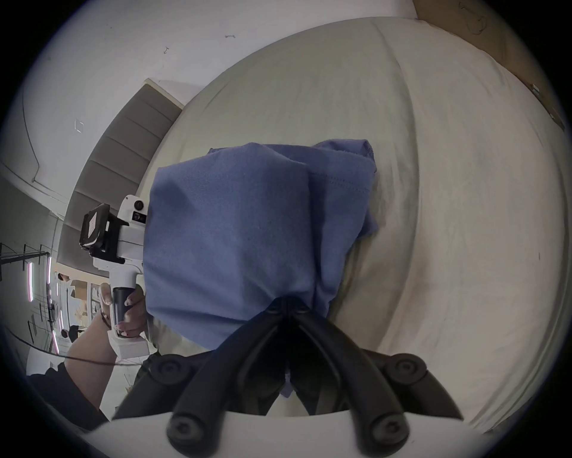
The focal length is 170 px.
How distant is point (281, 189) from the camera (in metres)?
0.095

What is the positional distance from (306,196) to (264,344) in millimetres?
81

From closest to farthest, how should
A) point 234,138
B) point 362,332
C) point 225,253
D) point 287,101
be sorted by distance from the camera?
point 362,332 → point 225,253 → point 287,101 → point 234,138

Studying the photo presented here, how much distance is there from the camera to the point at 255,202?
94mm

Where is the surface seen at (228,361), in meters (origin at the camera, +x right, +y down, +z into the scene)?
(-0.021, 0.049, 0.047)

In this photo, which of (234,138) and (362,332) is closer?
(362,332)

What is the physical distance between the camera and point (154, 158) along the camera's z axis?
59.7 cm

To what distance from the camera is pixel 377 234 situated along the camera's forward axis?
0.300ft

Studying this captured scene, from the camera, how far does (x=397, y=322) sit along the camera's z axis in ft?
0.232

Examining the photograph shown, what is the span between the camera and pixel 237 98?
275mm

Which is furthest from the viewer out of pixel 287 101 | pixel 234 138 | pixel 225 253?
pixel 234 138

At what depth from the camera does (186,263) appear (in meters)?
0.119

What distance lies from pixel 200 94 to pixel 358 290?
3.451 ft

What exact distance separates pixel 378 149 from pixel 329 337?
12.5 cm

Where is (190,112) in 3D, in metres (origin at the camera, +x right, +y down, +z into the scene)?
(-0.394, -0.483, 0.516)

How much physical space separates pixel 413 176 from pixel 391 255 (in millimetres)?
55

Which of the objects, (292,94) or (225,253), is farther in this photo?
(292,94)

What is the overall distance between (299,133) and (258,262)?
12.7 cm

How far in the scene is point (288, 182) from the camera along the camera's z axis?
0.313 ft

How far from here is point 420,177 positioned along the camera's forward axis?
8.5cm

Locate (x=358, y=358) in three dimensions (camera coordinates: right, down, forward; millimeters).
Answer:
(27, 49, 48)

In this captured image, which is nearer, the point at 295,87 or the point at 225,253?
the point at 225,253

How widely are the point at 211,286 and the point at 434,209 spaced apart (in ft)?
0.517
